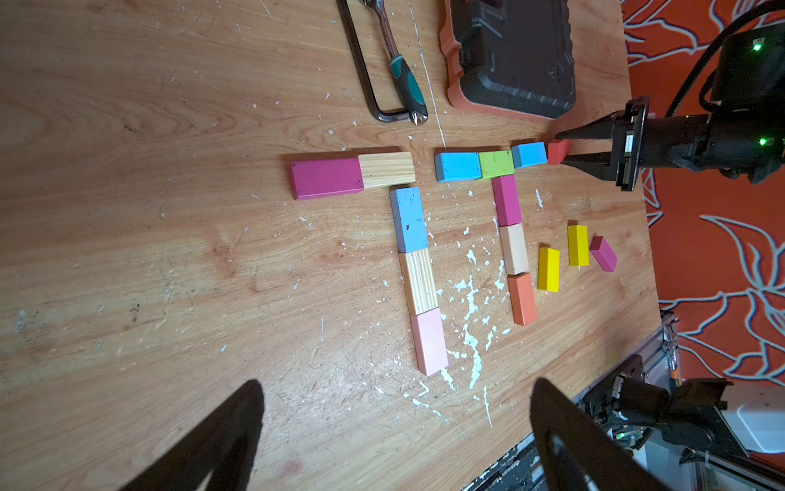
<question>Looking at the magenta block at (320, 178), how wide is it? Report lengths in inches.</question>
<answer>Maybe 1.2 inches.</answer>
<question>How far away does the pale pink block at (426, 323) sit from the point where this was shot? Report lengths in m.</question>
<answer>The depth is 0.283 metres.</answer>
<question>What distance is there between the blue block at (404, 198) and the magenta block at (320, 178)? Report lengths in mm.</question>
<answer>roughly 85 millimetres</answer>
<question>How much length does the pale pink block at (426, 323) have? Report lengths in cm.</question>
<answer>close to 6.1 centimetres</answer>
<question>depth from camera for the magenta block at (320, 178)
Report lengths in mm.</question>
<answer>Approximately 235 millimetres.</answer>
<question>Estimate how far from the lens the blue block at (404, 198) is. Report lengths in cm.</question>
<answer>It's 27.6 centimetres away.</answer>
